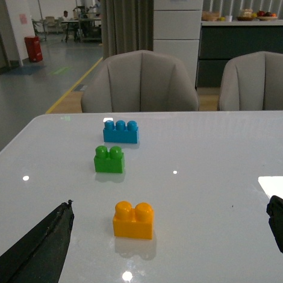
Quick check: width of the yellow block located at (133, 220) (centimetres)? A rough figure will do.
Answer:
6 cm.
